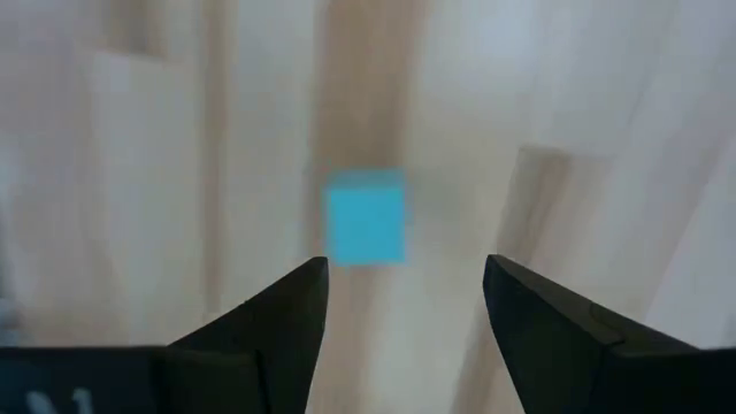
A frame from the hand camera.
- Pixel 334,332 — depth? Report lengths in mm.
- 194 mm
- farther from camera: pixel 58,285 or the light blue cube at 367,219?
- pixel 58,285
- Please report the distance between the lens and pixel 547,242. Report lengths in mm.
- 177 mm
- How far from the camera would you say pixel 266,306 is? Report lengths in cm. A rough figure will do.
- 7 cm
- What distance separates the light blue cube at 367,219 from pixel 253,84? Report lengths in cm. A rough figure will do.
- 7 cm
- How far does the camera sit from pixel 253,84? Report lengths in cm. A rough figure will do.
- 15 cm
